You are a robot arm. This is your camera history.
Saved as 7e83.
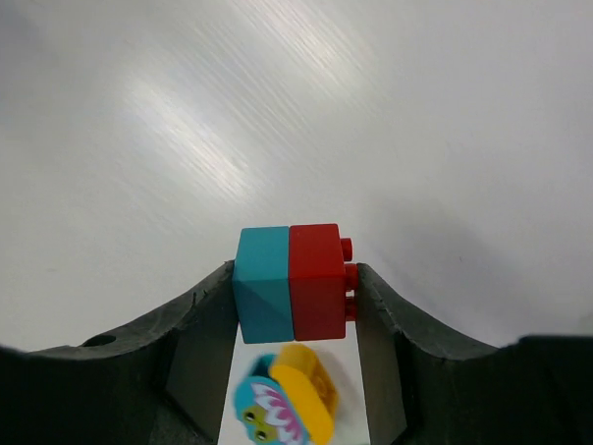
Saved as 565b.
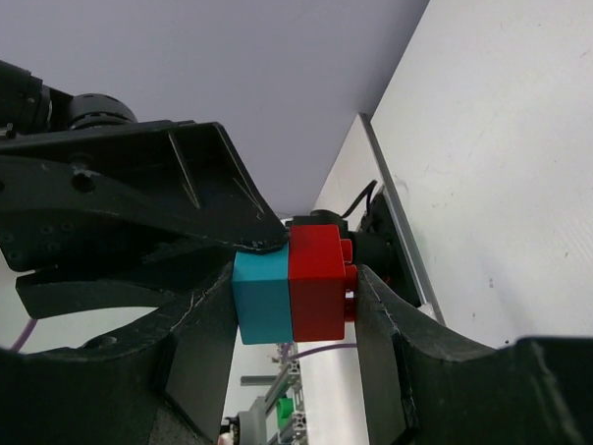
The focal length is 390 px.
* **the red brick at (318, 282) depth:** 5 in
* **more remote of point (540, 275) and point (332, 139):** Point (332, 139)
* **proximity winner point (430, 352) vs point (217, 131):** Point (430, 352)
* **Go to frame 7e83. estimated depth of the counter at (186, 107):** 10 in
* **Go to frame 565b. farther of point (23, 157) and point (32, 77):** Point (32, 77)
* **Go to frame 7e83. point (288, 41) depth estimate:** 9 in
